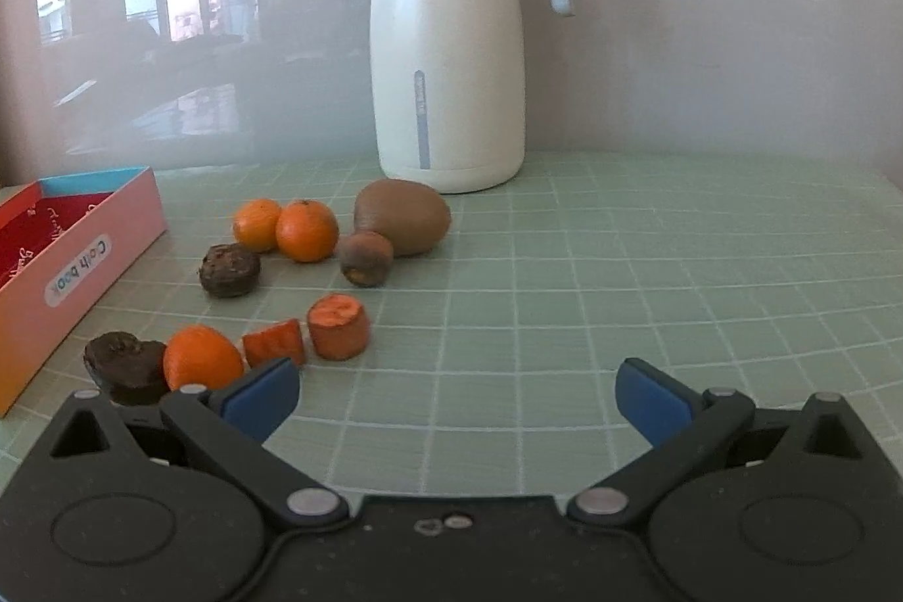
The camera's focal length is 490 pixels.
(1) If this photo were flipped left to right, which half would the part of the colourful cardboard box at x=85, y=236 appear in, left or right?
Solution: Right.
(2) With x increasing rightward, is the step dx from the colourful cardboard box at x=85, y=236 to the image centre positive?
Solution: Yes.
